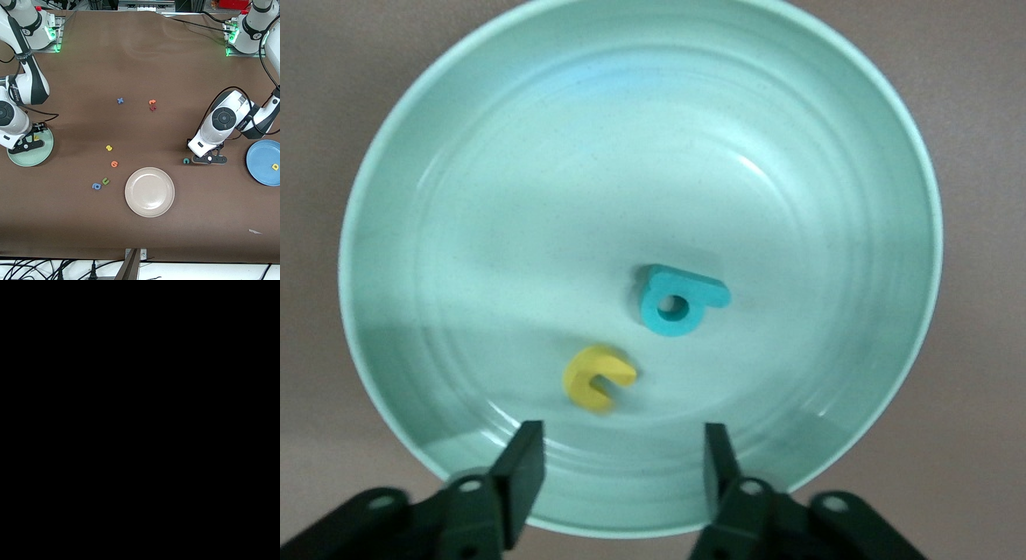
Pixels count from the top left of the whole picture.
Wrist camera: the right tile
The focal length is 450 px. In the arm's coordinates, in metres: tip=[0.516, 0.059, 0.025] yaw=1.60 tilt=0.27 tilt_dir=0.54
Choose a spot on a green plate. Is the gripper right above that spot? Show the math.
Green plate: at (513, 175)
Spot straight below the gripper: (622, 407)
Offset right in the image ~ -0.031 m
Offset up in the image ~ 0.095 m
Image right, in the arm's axes = (cos(yaw), sin(yaw)) = (cos(1.60), sin(1.60)) = (-0.029, 1.000)
Image up, in the arm's axes = (-sin(yaw), cos(yaw)) = (-1.000, -0.029)
Move = offset right * image right + offset up * image up = -0.031 * (-0.029, 1.000) + 0.095 * (-1.000, -0.029) = (-0.094, -0.034) m
Goal = tip + move = (0.516, 0.059) + (-0.094, -0.034) = (0.422, 0.025) m
Distance to move = sqrt((-0.094)**2 + (-0.034)**2) = 0.100 m
Lined up (within 0.02 m)? 0.100 >= 0.02, so no
